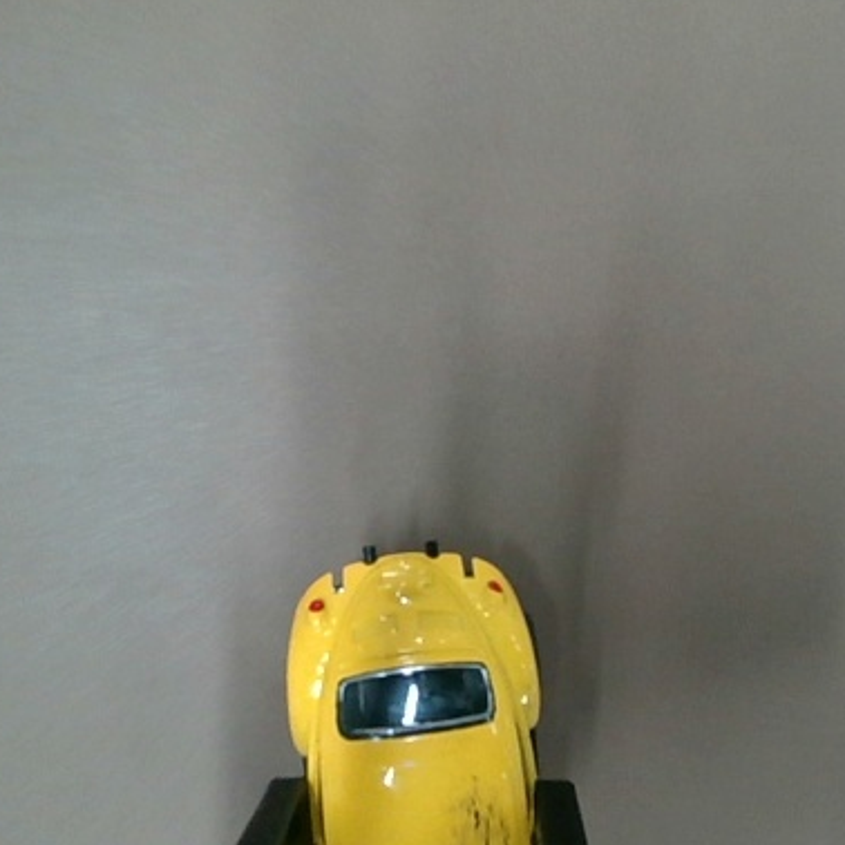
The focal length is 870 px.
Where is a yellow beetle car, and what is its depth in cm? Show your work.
Location: (414, 691)
Endpoints: (312, 789), (533, 782)
Span in pixels = √((533 - 312)² + (789 - 782)²) = 221 px
Real span ≈ 3.7 cm
Depth = focal length × real span / span in pixels = 870 × 3.7 / 221 = 14.6 cm
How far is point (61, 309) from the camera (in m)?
0.18
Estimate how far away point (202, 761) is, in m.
0.20
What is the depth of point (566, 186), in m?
0.20
